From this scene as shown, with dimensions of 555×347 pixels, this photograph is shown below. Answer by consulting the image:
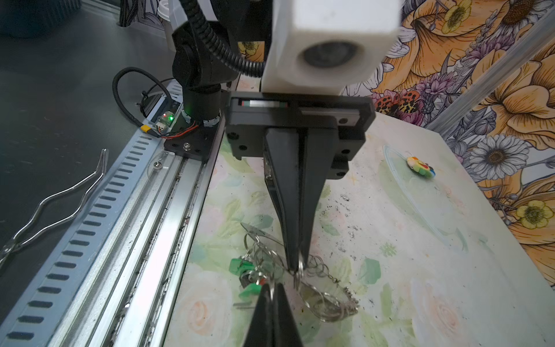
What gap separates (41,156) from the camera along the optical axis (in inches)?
9.81

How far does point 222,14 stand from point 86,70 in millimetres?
343

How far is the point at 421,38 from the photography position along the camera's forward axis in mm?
532

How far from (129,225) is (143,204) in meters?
0.03

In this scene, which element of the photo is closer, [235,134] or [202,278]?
[235,134]

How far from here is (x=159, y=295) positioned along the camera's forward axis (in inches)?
8.36

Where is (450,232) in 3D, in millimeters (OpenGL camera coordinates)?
(372, -94, -404)

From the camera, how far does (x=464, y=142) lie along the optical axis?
64.7cm

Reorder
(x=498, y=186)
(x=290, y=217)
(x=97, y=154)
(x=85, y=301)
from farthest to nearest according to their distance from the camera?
(x=498, y=186) > (x=97, y=154) > (x=85, y=301) > (x=290, y=217)

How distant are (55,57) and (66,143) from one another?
21.0 cm

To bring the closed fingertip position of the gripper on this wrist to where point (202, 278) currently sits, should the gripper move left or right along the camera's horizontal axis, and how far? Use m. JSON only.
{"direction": "left", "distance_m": 0.080}

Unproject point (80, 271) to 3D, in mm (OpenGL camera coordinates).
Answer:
(-196, -84, -199)

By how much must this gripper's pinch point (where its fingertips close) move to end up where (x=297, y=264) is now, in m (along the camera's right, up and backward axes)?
(0.016, 0.007, -0.018)

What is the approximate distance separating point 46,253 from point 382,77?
806mm

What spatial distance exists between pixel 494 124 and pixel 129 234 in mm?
930

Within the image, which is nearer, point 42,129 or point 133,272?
point 133,272

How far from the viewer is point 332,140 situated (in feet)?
0.39

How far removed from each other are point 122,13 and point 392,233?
29.96 inches

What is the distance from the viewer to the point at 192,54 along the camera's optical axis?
0.828ft

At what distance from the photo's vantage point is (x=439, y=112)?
27.20 inches

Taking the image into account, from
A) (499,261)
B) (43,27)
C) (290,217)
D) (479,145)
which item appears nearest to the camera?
(290,217)

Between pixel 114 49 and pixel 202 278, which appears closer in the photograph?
pixel 202 278

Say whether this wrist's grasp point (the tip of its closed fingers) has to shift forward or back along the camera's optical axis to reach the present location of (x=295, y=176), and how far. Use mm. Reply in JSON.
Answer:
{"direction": "forward", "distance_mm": 21}

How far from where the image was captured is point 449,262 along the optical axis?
0.36m

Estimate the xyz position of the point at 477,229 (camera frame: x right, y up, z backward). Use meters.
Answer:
(0.465, -0.096, -0.438)

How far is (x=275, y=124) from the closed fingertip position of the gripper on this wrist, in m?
0.09

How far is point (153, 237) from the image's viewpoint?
0.24 metres
